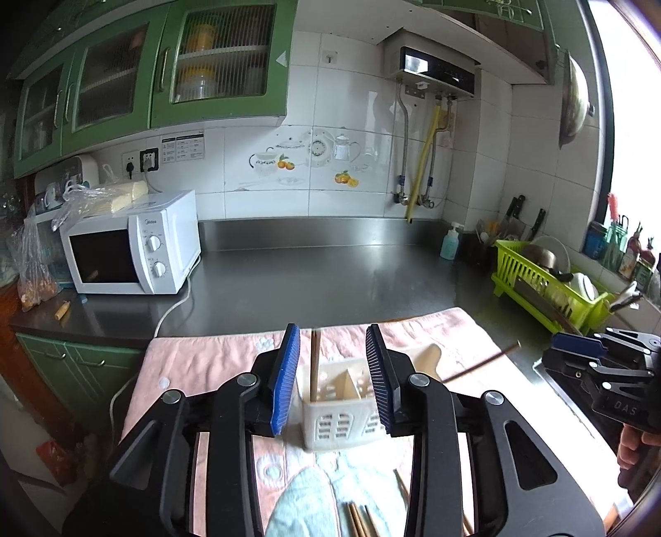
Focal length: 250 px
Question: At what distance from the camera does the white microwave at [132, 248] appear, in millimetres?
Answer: 513 millimetres

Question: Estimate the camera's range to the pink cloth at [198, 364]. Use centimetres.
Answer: 41.9 centimetres

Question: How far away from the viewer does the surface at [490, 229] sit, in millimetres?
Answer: 997 millimetres

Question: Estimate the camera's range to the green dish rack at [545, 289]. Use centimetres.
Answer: 55.8 centimetres

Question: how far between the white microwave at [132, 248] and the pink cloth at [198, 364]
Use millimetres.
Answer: 366 millimetres

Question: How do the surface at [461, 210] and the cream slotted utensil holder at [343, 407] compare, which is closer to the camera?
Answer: the cream slotted utensil holder at [343, 407]

